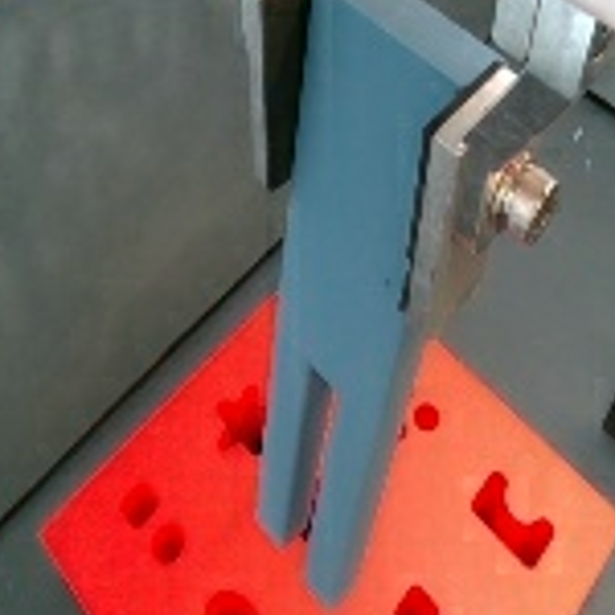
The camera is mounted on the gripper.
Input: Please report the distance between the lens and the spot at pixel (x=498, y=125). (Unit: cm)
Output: about 10.7 cm
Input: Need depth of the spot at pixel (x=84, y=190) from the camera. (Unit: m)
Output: about 0.417 m
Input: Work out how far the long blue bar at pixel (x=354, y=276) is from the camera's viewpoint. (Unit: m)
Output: about 0.151 m
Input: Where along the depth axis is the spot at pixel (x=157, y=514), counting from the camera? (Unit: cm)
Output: about 34.4 cm
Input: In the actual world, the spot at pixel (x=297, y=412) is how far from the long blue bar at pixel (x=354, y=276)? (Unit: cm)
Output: about 4.7 cm
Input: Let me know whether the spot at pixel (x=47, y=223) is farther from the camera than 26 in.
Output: no
